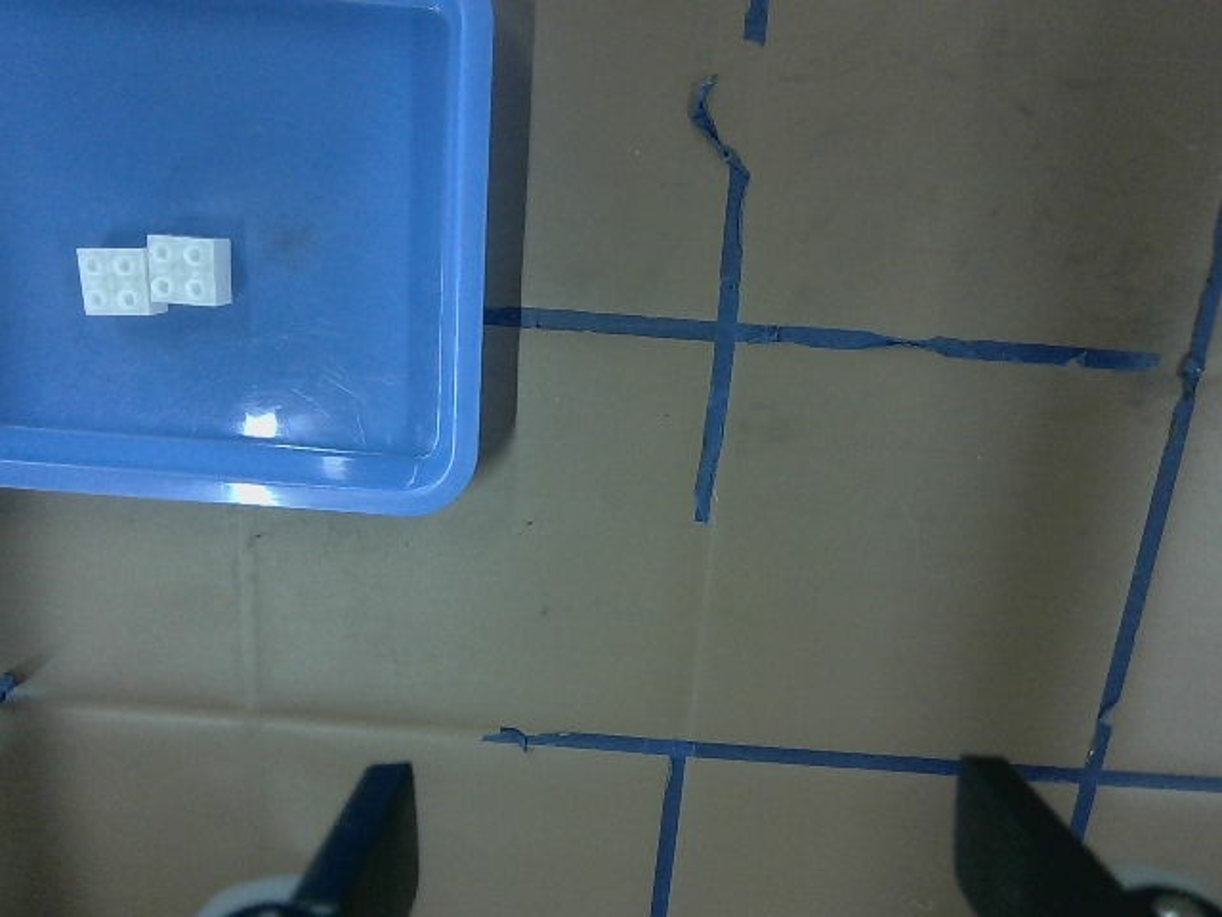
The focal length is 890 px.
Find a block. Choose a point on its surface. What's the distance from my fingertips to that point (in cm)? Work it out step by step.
Where the fingertips would meet: pixel (680, 778), depth: about 16.0 cm
Block: pixel (188, 268), depth: about 42.4 cm
Ahead = object depth - fingertip depth = 42.4 - 16.0 = 26.4 cm
Right of the fingertips: about -21.6 cm
Down from the fingertips: about -14.8 cm
Distance = sqrt(ahead^2 + right^2 + down^2) = sqrt(26.4^2 + (-21.6)^2 + (-14.8)^2) = 37.2 cm
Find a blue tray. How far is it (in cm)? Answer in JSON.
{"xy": [312, 132], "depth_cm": 42.6}
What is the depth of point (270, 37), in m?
0.415
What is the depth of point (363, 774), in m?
0.518
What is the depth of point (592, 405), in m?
0.458
